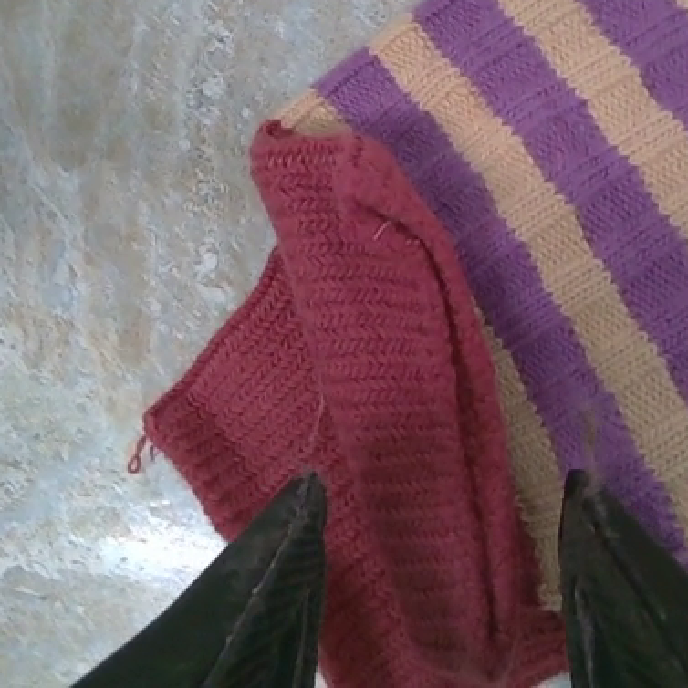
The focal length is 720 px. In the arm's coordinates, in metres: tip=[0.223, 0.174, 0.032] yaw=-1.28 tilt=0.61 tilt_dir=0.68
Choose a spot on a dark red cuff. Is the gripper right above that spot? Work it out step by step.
Dark red cuff: pixel (365, 360)
Where the gripper would land: (451, 502)
Gap right in the picture ≈ -0.012 m
Gap up in the picture ≈ 0.019 m
Picture right, in the arm's axes = (cos(yaw), sin(yaw)) = (cos(-1.28), sin(-1.28)) = (0.287, -0.958)
Picture up, in the arm's axes = (-sin(yaw), cos(yaw)) = (0.958, 0.287)
Move = gap right × picture right + gap up × picture up = -0.012 × (0.287, -0.958) + 0.019 × (0.958, 0.287) = (0.015, 0.017) m
Goal = tip + move = (0.223, 0.174) + (0.015, 0.017) = (0.238, 0.191) m
Distance to move = √(0.015² + 0.017²) = 0.023 m
Lined up (within 0.02 m)? 0.023 ≥ 0.02, so no
